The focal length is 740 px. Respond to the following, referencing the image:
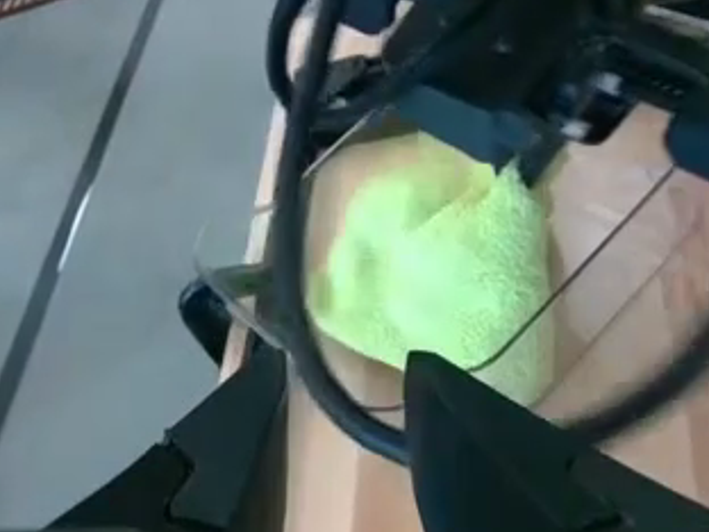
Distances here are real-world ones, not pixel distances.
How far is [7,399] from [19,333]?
19.4 centimetres

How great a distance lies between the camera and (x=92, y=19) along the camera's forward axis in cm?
269.8

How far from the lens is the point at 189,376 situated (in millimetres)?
1547

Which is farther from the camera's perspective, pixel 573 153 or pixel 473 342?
pixel 573 153

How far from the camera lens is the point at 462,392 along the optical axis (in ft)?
0.300

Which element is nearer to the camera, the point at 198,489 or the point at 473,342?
the point at 198,489

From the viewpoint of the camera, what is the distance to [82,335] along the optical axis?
5.653ft

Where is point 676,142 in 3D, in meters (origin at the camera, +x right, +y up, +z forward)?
(0.105, 0.041, 0.252)

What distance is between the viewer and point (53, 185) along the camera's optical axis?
214.0 cm

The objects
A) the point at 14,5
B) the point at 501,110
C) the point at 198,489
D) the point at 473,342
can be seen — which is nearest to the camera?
the point at 198,489

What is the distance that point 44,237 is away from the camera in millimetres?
1998

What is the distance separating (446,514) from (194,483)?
0.036 m

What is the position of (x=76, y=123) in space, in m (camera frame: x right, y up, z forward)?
(-0.904, 0.461, 2.299)

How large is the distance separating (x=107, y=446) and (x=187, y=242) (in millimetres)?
540

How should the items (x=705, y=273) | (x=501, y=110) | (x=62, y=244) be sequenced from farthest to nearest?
(x=62, y=244) → (x=705, y=273) → (x=501, y=110)

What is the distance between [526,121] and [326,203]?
316mm

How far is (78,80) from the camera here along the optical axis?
2469mm

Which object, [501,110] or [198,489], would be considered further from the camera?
[501,110]

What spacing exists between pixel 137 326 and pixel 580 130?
60.83 inches

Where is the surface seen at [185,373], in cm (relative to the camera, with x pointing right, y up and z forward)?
(-36.6, -23.2, 155.7)

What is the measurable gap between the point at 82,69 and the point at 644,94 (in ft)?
8.395

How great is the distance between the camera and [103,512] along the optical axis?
0.060 metres

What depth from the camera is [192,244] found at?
179.4 cm
